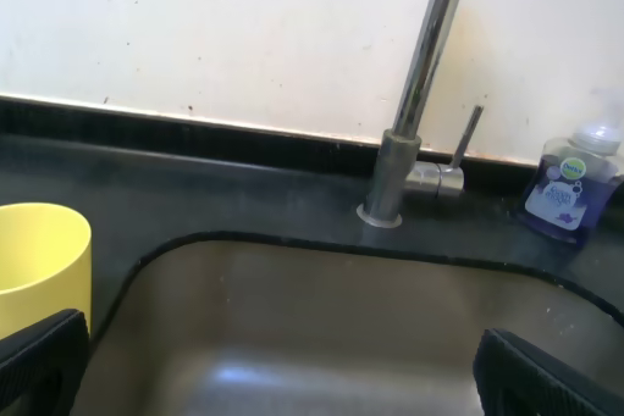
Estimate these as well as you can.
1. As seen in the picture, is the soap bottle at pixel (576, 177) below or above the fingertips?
Above
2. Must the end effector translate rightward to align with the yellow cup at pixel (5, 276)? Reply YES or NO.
NO
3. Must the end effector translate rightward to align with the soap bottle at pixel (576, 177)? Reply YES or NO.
YES
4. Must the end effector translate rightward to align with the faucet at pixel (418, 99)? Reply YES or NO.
YES
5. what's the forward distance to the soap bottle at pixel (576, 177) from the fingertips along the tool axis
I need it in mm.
Approximately 299 millimeters
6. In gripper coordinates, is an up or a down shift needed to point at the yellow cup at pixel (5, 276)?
Down
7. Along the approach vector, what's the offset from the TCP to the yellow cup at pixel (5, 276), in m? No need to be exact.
Approximately 0.11 meters
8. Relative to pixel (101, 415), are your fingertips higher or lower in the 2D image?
Higher
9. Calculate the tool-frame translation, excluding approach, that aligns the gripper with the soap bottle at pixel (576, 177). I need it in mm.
292 millimeters right / 93 millimeters down
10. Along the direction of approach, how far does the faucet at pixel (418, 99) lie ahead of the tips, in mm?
Approximately 283 millimeters
